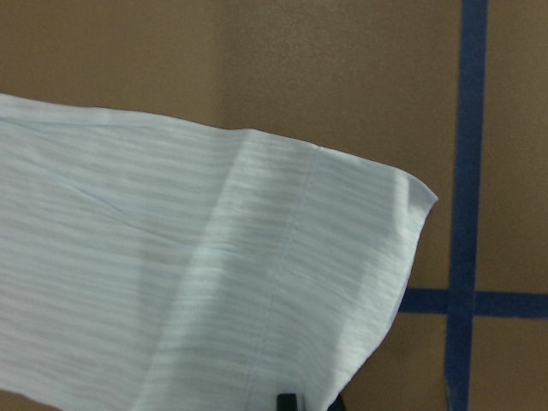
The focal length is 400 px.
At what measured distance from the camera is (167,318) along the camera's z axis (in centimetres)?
16.4

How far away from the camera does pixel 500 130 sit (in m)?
0.16

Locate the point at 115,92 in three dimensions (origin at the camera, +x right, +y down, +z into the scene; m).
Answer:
(-0.068, -0.048, 0.168)

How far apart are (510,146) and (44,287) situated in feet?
0.67

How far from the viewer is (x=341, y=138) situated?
164 millimetres

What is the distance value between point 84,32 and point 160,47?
0.111 ft

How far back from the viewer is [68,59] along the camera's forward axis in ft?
0.55

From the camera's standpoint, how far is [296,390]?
16.1cm

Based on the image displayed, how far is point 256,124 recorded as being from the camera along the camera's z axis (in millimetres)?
165

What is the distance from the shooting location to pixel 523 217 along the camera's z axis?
162 millimetres

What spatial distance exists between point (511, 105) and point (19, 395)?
24.0 centimetres

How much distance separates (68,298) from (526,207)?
0.19 metres

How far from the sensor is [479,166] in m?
0.16

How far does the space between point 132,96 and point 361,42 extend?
99mm

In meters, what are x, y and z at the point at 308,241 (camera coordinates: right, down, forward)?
(0.014, 0.015, 0.161)

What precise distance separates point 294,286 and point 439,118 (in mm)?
91

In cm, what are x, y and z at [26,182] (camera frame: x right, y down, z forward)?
(-10.6, -0.9, 16.9)

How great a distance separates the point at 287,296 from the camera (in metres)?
0.16
